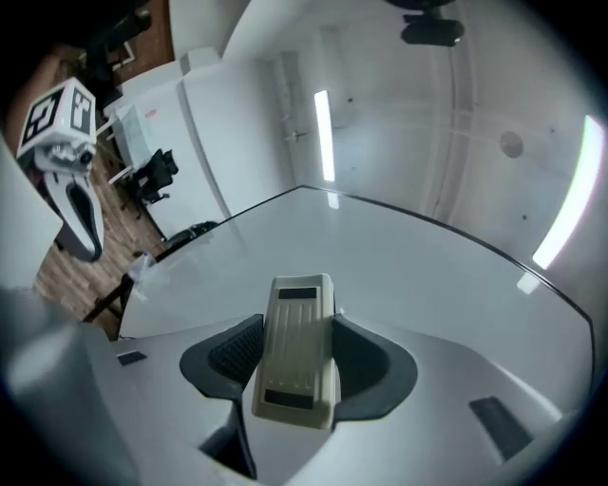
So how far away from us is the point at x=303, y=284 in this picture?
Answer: 10.5 centimeters
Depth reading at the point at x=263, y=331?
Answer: 9.3 centimeters
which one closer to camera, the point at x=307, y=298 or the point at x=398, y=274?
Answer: The point at x=307, y=298
